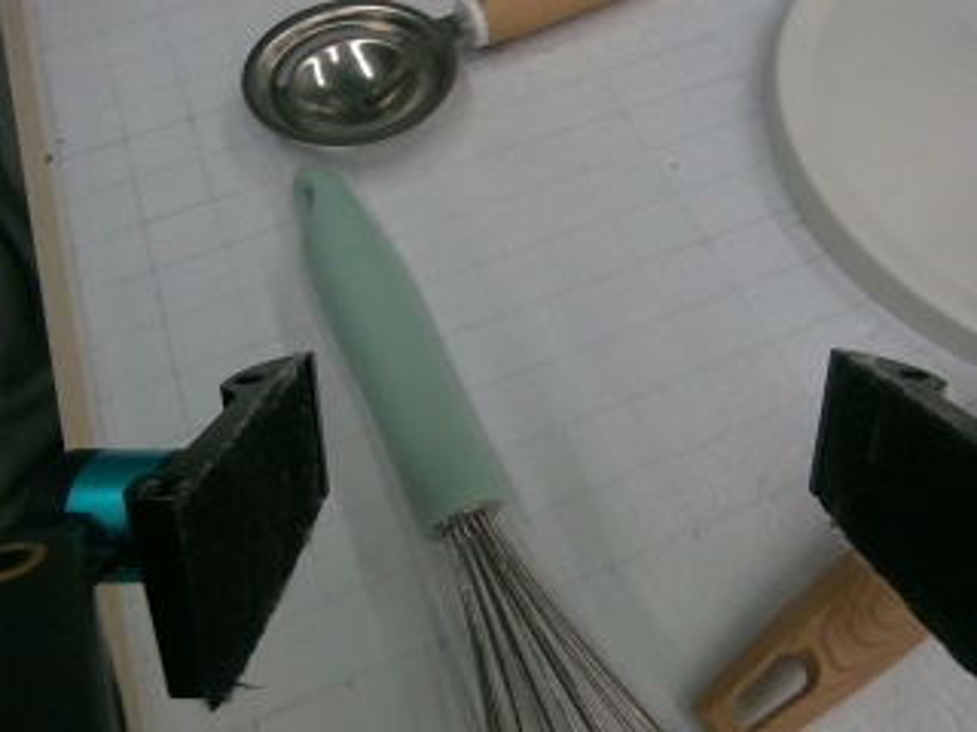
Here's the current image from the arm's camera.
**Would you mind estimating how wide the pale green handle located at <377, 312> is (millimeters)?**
Maybe 27 millimeters.

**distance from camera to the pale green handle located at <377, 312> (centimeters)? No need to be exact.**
I'd say 19 centimeters.

